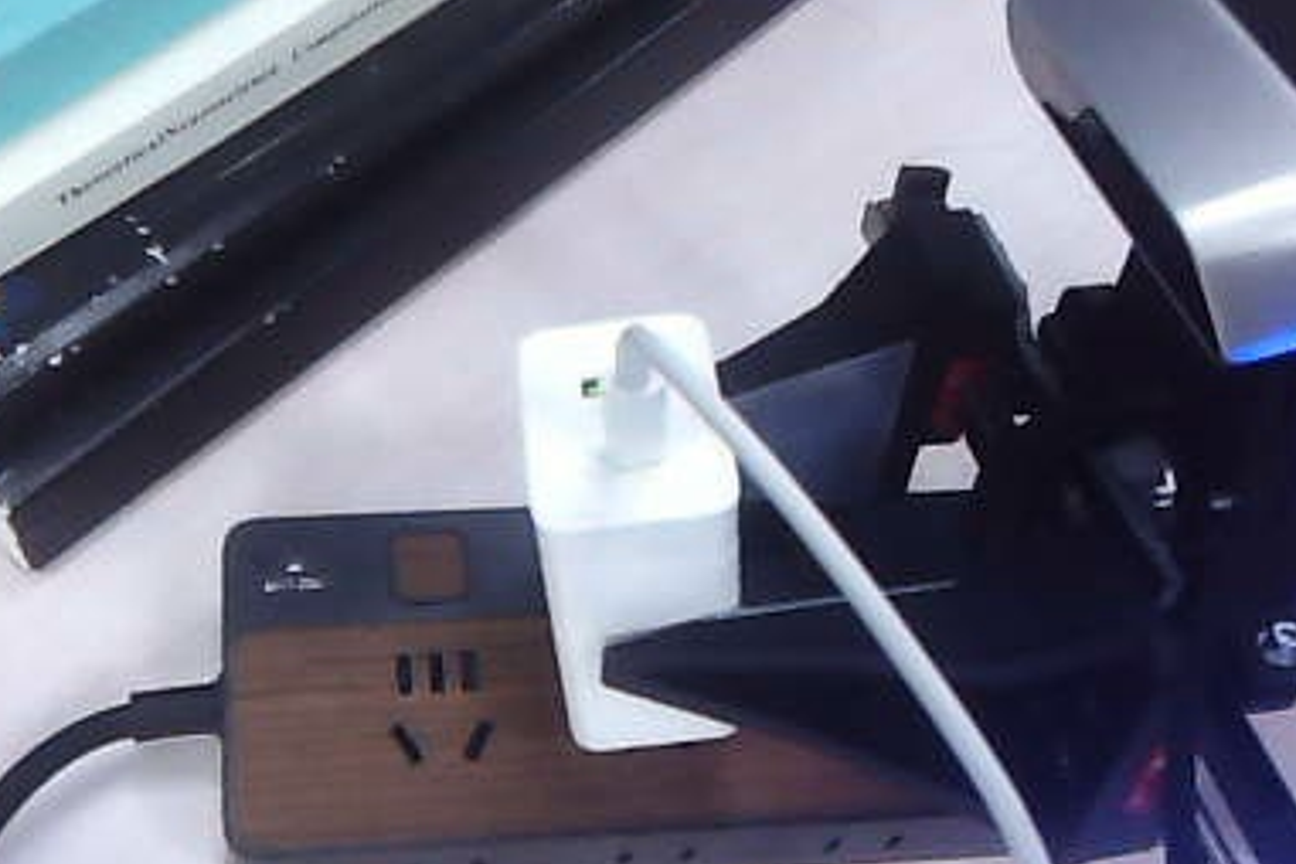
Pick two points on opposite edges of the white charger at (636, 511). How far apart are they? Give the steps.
True size ≈ 7.8 cm
Edges: (605, 320), (675, 742)
Size in the image = √((675 − 605)² + (742 − 320)²) = 428 px
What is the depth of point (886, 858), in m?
0.322
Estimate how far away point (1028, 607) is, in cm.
24.1
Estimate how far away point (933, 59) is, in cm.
44.4
